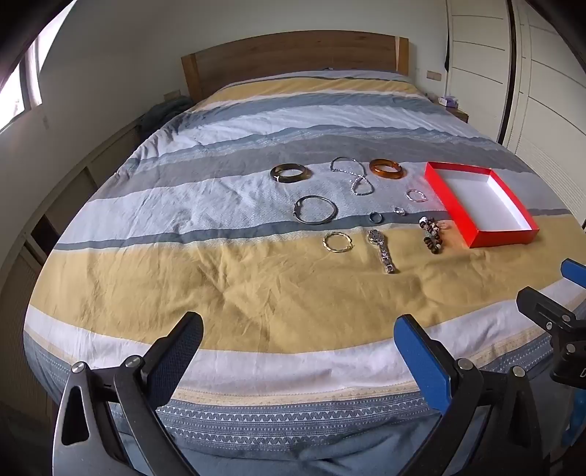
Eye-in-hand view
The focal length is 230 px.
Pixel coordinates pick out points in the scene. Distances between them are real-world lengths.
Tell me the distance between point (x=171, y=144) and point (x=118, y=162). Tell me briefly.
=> The estimated distance from point (x=118, y=162) to point (x=171, y=144) is 95.8 centimeters.
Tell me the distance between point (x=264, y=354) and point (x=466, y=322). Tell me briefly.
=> The estimated distance from point (x=466, y=322) to point (x=264, y=354) is 23.9 centimeters.
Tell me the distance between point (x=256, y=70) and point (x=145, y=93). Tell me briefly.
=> The estimated distance from point (x=145, y=93) to point (x=256, y=70) is 105.0 centimeters.
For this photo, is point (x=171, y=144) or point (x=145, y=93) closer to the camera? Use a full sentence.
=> Comparing how far point (x=171, y=144) and point (x=145, y=93) are from the camera, the nearer is point (x=171, y=144).
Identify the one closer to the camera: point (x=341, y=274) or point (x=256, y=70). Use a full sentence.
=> In the depth comparison of point (x=341, y=274) and point (x=256, y=70), the closer one is point (x=341, y=274).
